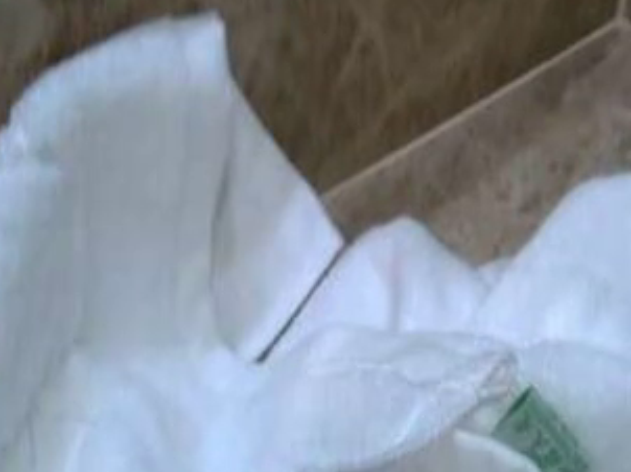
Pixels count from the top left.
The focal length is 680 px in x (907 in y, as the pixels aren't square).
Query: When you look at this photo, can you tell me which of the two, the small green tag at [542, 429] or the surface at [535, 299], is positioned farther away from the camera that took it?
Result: The surface at [535, 299]
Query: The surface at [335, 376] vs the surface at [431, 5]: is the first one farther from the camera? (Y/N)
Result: N
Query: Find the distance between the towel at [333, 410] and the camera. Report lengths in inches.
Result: 7.8 inches
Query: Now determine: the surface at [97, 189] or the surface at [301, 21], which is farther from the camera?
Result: The surface at [301, 21]
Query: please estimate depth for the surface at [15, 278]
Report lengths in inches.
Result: 8.6 inches
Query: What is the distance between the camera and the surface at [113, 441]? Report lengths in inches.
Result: 8.7 inches
